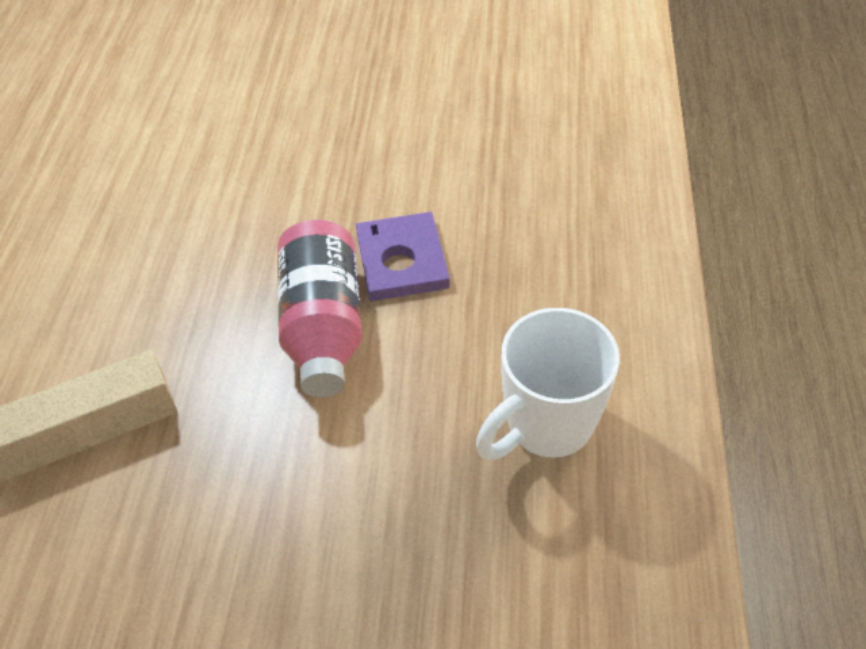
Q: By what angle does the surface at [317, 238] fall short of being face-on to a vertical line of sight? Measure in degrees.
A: 8°
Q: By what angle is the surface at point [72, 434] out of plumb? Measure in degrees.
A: 0°
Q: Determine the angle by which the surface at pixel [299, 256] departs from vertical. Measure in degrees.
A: 71°
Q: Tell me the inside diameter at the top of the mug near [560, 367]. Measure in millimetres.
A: 69 mm
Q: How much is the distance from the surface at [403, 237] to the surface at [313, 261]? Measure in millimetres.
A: 102 mm
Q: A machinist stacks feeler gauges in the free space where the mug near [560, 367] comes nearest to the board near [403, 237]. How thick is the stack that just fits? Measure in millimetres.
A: 108 mm
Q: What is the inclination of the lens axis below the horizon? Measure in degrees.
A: 52°
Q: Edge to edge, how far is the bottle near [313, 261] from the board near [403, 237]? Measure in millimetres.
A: 9 mm
